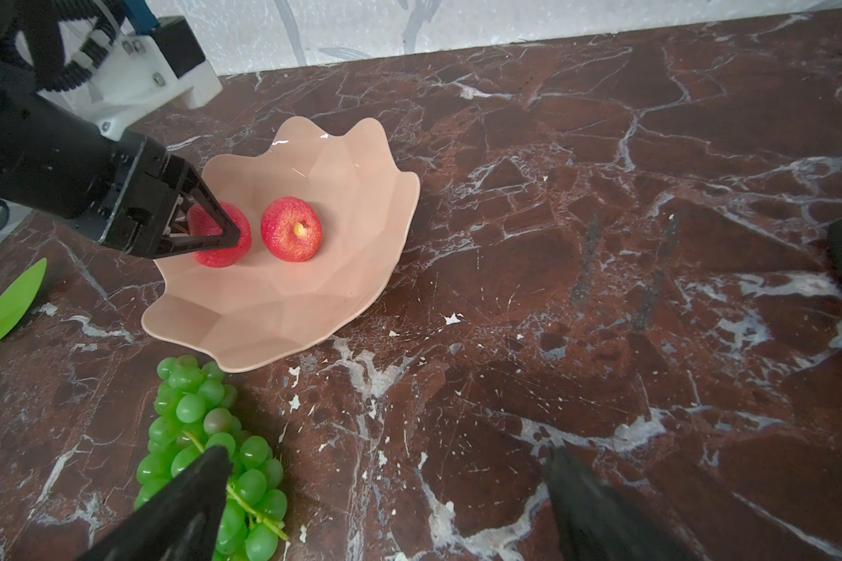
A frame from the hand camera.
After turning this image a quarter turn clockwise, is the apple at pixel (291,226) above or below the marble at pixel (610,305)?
above
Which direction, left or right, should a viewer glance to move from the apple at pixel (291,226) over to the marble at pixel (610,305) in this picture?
right
